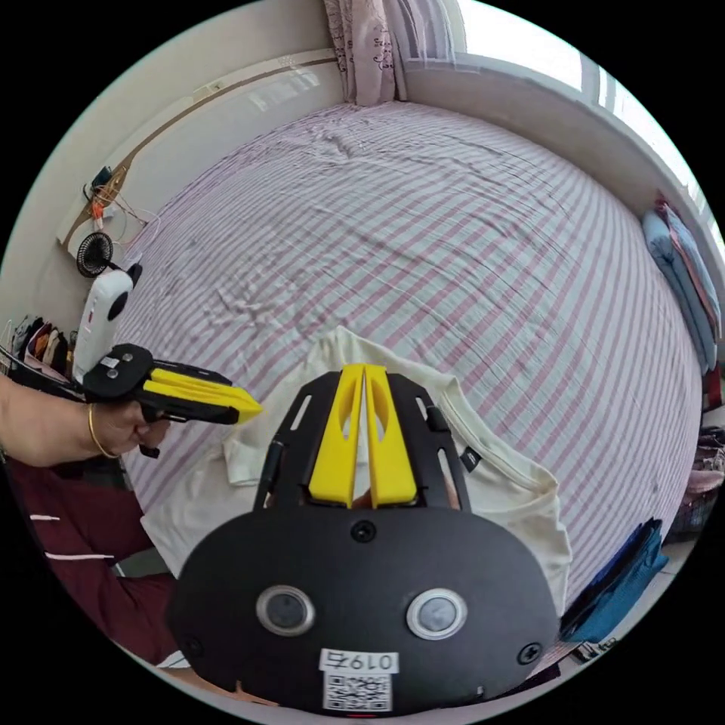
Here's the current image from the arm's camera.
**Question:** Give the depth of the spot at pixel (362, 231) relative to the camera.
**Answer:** 40.3 centimeters.

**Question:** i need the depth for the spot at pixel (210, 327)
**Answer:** 39.9 centimeters.

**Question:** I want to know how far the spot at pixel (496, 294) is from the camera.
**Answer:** 31.1 centimeters.

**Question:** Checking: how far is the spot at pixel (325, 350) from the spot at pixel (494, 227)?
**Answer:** 44.3 centimeters.

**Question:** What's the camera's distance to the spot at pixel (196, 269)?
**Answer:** 47.1 centimeters.

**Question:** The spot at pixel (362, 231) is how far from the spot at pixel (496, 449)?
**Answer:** 47.4 centimeters.

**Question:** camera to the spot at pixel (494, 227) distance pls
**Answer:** 35.1 centimeters.

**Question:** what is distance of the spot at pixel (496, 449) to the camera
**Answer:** 24.7 centimeters.

